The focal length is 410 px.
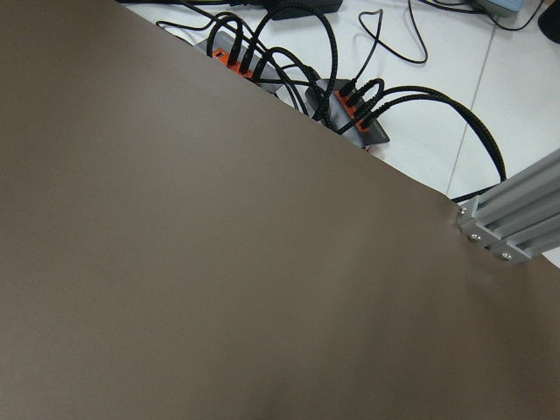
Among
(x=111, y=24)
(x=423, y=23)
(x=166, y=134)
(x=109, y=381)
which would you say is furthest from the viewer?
(x=423, y=23)

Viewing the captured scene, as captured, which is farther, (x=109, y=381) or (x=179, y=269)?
(x=179, y=269)

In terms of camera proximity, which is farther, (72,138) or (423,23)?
(423,23)

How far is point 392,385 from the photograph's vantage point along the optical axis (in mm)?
293

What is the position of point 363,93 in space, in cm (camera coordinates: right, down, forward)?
(9.0, -13.0, 44.3)

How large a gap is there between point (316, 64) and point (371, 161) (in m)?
0.197

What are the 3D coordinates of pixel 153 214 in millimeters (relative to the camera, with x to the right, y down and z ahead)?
(-91, 2, 294)

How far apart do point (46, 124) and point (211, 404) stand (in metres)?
0.228

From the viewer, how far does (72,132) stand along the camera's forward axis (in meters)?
0.301

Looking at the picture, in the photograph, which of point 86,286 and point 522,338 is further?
point 522,338

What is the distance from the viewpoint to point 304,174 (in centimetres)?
34.7

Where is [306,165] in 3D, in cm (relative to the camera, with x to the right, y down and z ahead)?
(2.3, -4.0, 35.2)

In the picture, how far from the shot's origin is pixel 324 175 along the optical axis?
0.353 meters

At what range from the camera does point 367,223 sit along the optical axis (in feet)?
1.135

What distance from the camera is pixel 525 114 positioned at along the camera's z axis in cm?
59.7

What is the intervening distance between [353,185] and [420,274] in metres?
0.093

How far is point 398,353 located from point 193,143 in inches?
8.92

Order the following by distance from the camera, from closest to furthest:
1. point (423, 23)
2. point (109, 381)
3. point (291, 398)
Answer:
point (109, 381), point (291, 398), point (423, 23)

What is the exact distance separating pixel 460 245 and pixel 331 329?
0.497ft

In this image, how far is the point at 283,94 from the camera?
44.3 centimetres

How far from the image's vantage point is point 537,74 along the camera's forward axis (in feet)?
2.128

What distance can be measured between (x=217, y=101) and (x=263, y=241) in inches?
5.17

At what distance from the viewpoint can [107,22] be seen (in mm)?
351
